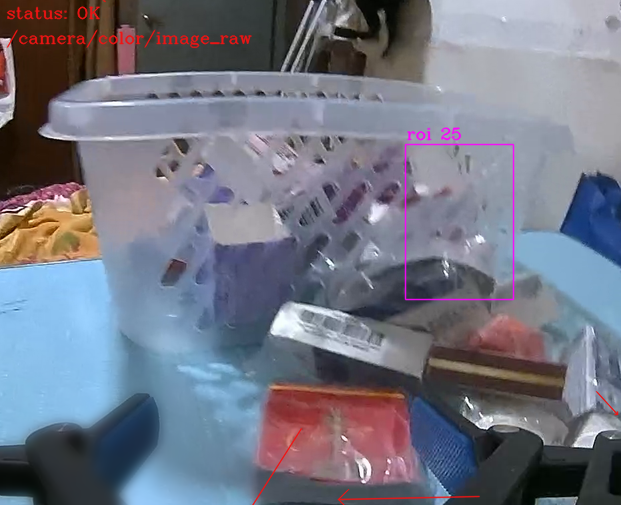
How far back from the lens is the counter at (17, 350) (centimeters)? 23.3 centimetres
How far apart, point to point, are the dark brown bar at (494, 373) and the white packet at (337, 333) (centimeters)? 6.9 centimetres
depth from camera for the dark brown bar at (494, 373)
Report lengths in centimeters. 18.1 centimetres
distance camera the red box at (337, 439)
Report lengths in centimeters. 15.8 centimetres
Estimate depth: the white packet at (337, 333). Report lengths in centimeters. 21.3 centimetres
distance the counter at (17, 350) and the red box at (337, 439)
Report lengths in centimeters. 18.5 centimetres
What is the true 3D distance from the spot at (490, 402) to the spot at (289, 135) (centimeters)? 13.3 centimetres
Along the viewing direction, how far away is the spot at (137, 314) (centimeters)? 23.7 centimetres
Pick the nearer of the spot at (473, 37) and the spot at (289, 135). the spot at (289, 135)
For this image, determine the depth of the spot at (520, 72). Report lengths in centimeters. 98.2 centimetres
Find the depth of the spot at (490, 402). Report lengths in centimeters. 18.0 centimetres
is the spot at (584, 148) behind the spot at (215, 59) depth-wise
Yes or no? no
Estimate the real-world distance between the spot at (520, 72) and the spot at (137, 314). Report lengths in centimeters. 102.4 centimetres
